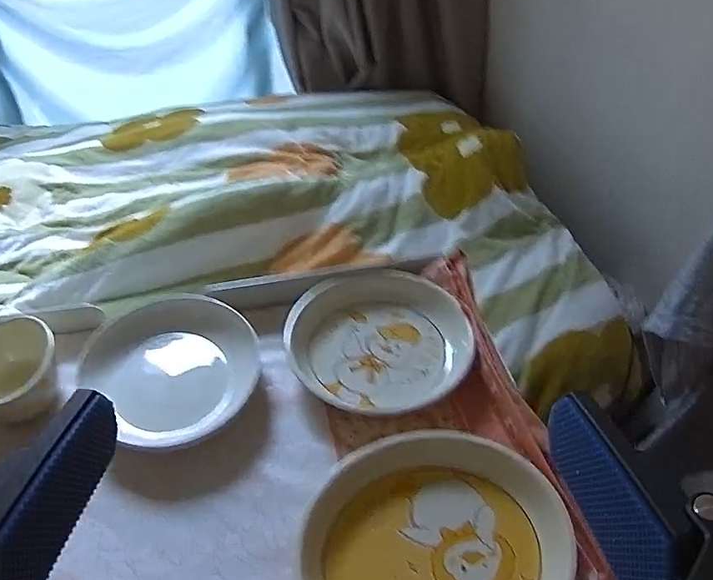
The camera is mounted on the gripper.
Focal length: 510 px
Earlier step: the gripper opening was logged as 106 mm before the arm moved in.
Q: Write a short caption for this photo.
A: Dishes on a table beside a bed
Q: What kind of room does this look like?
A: A bedroom
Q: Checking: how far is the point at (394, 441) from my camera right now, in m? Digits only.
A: 0.381
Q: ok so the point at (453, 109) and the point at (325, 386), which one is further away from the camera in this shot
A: point at (453, 109)
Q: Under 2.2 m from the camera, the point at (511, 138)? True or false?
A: true
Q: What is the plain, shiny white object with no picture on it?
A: It is a round white plate or shallow dish.
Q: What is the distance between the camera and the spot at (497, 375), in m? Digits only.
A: 0.430
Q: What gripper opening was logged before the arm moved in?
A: The logged gripper opening was 106 mm.
